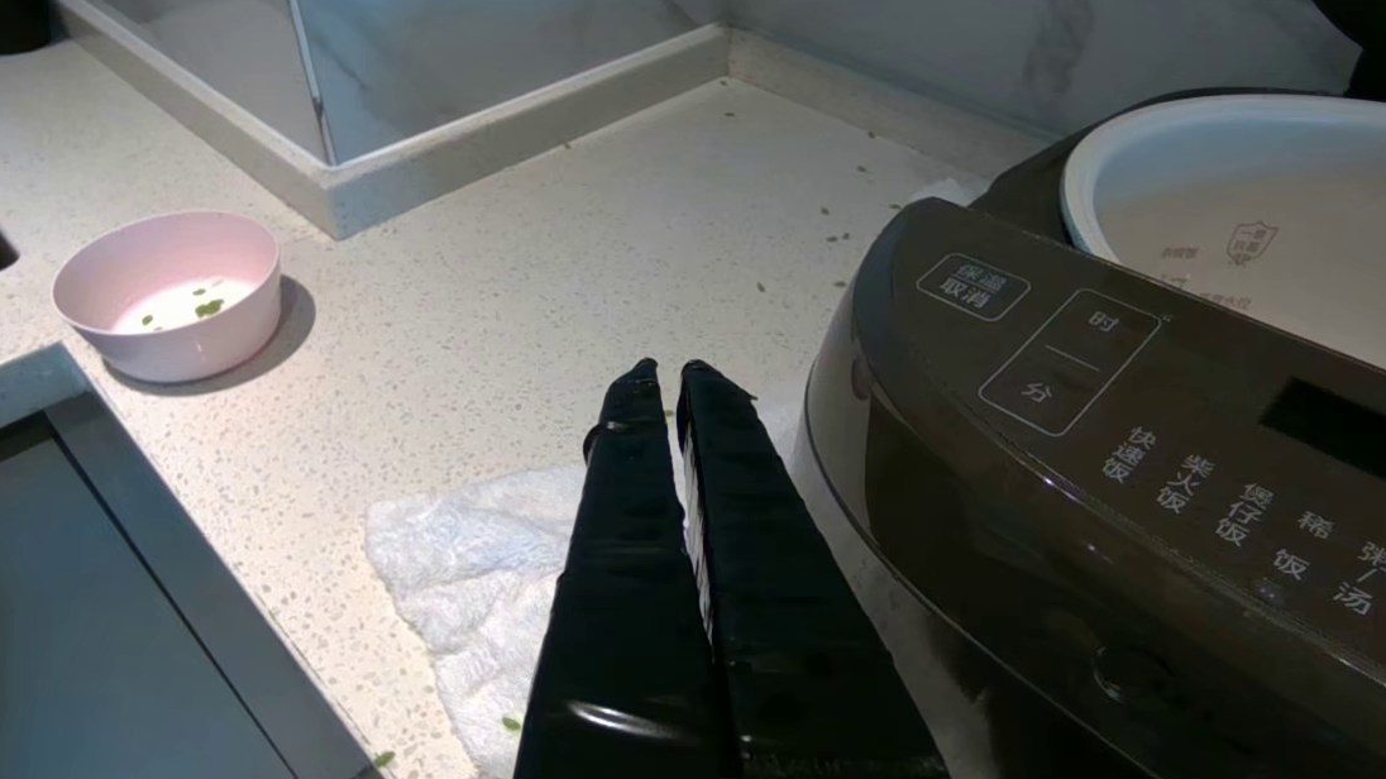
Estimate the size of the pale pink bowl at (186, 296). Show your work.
Physical size ≈ 11.7 cm
Endpoints: (53, 302), (278, 293)
Apparent size = sqrt((278 - 53)^2 + (302 - 293)^2) = 225 px
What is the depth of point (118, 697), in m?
0.664
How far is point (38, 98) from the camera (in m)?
0.689
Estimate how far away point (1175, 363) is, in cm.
16.4
